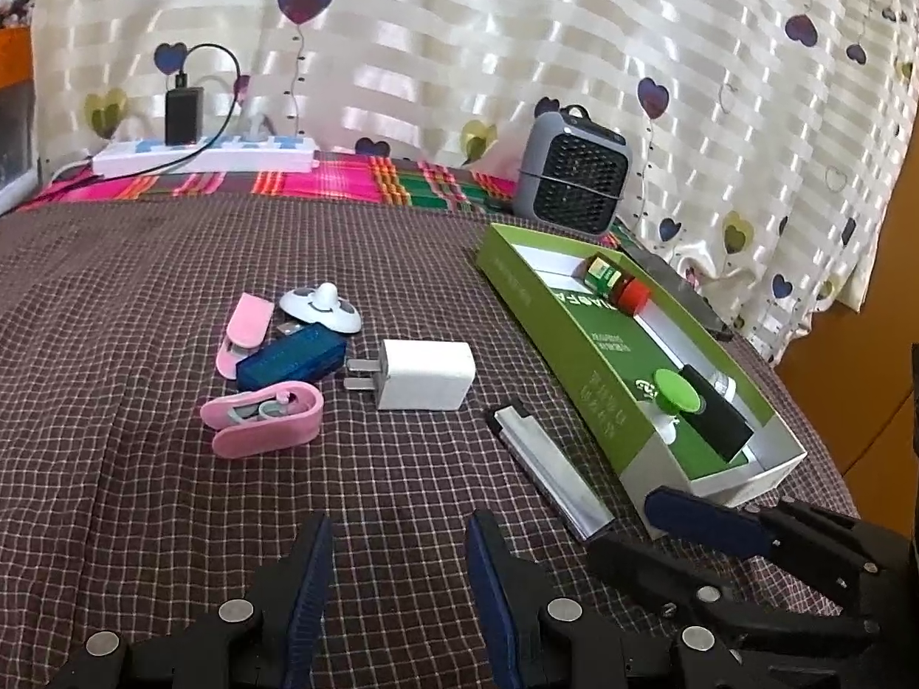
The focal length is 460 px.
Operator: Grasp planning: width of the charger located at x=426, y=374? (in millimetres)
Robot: ~31 mm.
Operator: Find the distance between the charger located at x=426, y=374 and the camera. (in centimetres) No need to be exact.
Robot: ~19 cm.
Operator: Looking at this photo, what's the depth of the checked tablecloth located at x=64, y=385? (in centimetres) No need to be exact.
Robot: ~18 cm.
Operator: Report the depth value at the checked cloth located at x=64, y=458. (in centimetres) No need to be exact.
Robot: ~15 cm.
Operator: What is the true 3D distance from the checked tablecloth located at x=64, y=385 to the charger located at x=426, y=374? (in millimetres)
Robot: ~172 mm.
